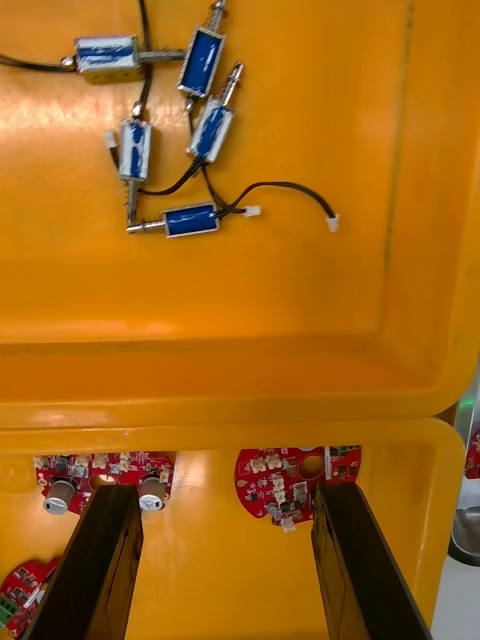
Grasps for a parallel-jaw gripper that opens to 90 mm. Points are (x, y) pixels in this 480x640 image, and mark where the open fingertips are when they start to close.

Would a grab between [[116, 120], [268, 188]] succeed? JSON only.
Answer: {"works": true}

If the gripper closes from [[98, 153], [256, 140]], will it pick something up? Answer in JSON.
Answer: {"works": true}

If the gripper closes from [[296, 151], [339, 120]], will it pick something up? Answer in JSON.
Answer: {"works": false, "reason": "misses"}

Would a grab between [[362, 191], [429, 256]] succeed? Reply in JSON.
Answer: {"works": false, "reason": "misses"}

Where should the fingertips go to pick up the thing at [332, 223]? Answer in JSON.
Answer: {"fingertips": [[292, 218], [328, 183]]}

